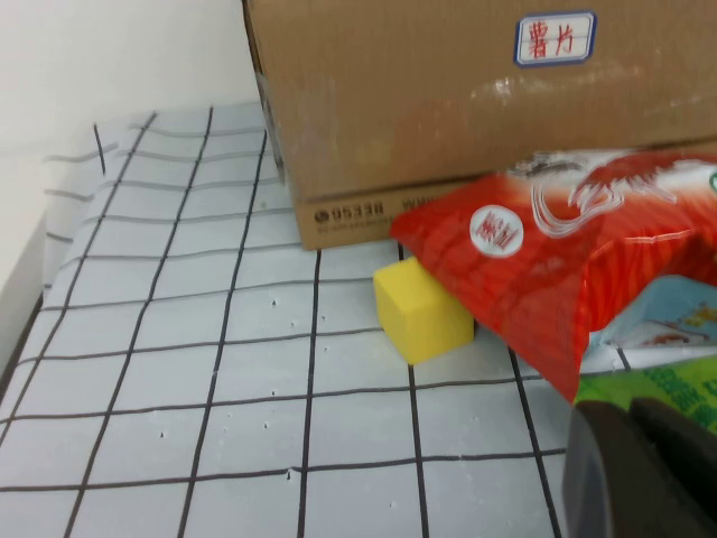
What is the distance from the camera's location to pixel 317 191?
0.381 meters

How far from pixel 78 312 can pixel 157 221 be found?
0.310ft

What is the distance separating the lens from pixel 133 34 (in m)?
0.589

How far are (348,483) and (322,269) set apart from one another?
151mm

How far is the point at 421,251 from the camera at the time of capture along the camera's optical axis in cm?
31.9

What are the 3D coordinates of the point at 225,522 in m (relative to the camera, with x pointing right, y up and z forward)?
(-0.053, -0.101, 0.281)

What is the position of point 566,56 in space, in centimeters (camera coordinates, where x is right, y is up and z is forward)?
(10.3, 10.7, 33.1)

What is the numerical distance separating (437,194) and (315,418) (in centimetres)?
14.6

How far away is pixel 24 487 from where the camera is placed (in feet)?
1.013

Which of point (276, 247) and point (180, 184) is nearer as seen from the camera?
point (276, 247)

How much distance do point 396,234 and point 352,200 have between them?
0.046 meters

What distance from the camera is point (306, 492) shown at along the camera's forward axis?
0.286m

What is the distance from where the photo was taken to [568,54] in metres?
0.331

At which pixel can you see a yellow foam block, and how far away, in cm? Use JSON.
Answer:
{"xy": [421, 312], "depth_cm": 30.8}

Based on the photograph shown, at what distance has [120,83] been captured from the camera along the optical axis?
2.014 feet

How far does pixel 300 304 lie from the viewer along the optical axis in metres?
0.382

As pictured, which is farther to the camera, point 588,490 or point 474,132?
point 474,132

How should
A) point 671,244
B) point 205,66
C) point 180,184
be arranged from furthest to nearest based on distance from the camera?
point 205,66 > point 180,184 > point 671,244
